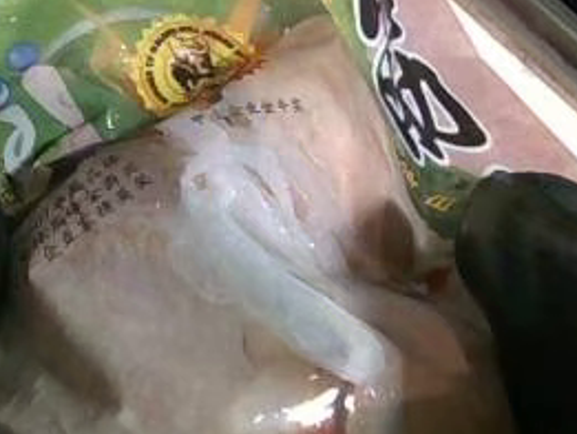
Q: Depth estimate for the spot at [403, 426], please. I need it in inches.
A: roughly 3.3 inches
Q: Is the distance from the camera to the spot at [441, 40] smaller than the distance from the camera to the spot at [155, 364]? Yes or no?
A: no
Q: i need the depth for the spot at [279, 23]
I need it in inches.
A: roughly 4.7 inches
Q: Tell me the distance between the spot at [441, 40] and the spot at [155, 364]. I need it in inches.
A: roughly 4.3 inches
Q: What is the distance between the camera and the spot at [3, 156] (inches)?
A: roughly 3.8 inches
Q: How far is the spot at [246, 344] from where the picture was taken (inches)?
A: roughly 3.2 inches
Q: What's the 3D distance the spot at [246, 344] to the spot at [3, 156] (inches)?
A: roughly 1.4 inches
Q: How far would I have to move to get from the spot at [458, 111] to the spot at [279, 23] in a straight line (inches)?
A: roughly 1.9 inches
